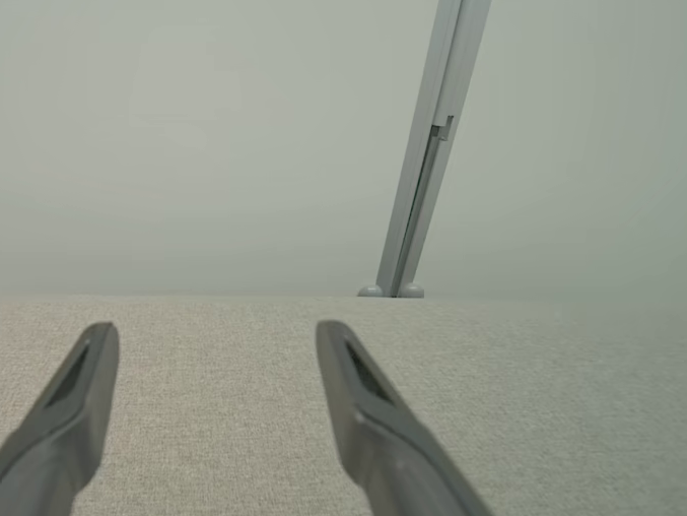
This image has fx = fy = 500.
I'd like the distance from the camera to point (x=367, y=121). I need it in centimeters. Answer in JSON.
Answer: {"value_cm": 73.9}
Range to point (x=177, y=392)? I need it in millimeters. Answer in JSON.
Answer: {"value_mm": 313}
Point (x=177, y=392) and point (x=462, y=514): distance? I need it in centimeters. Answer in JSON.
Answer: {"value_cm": 28.2}
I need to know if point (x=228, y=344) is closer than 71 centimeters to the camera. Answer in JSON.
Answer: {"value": true}
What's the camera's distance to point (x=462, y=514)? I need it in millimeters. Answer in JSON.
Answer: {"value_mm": 66}
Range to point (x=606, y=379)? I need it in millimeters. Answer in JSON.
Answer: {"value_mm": 429}
